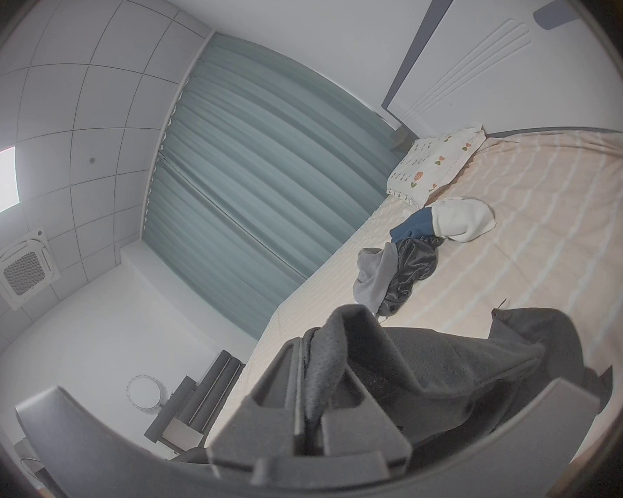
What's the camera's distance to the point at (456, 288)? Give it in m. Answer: 0.340 m.
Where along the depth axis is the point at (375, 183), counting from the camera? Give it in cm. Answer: 151.9 cm.
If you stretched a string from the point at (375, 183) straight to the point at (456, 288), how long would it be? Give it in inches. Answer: 54.4 in.
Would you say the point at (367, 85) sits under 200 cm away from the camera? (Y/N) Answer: Y.
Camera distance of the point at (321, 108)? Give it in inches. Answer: 52.4 in.
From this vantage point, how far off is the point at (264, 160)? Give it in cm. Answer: 160.2 cm.
